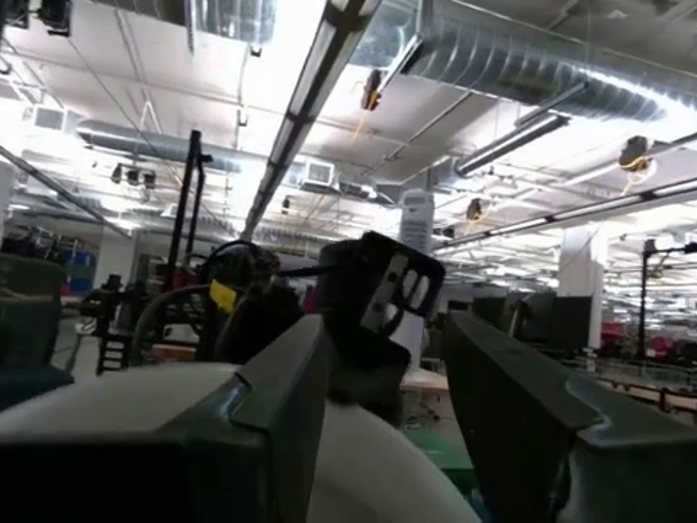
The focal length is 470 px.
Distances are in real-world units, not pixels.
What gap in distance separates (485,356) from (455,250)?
6.08m

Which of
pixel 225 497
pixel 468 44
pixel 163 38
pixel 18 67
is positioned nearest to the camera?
pixel 225 497

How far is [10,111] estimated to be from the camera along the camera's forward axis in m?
4.57

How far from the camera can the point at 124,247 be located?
5.17m

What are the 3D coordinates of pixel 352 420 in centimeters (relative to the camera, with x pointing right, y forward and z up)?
(0.1, 19.3, -6.5)

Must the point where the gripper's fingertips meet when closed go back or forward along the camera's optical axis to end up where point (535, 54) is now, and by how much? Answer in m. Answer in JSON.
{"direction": "forward", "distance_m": 2.713}

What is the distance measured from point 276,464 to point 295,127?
3.62 m

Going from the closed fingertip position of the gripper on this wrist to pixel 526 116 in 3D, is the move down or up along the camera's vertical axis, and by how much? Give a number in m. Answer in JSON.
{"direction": "up", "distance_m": 1.177}

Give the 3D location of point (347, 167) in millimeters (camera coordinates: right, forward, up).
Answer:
(-14, 5693, 1127)

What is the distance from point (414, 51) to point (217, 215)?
11.056ft

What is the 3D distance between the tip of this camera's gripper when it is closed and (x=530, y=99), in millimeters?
3433

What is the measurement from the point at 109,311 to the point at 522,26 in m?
2.79

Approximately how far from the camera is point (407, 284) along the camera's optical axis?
294mm

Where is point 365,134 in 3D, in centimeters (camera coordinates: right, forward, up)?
(16.6, 482.8, 129.6)

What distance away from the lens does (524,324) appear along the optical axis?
409.1 centimetres

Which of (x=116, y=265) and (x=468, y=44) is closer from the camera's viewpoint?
(x=468, y=44)

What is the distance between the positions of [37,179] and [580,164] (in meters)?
5.67

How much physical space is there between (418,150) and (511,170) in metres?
1.01

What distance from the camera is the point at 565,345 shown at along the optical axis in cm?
389.1

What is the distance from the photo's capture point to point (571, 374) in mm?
76

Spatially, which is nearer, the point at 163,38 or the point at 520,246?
the point at 163,38

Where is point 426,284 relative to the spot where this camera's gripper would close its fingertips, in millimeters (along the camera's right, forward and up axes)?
(41, 186, 4)

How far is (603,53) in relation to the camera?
297.4cm

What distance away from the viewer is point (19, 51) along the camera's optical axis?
12.711 feet

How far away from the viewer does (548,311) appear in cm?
405.4

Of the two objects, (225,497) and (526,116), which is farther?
(526,116)

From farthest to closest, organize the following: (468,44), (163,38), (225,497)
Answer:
1. (163,38)
2. (468,44)
3. (225,497)
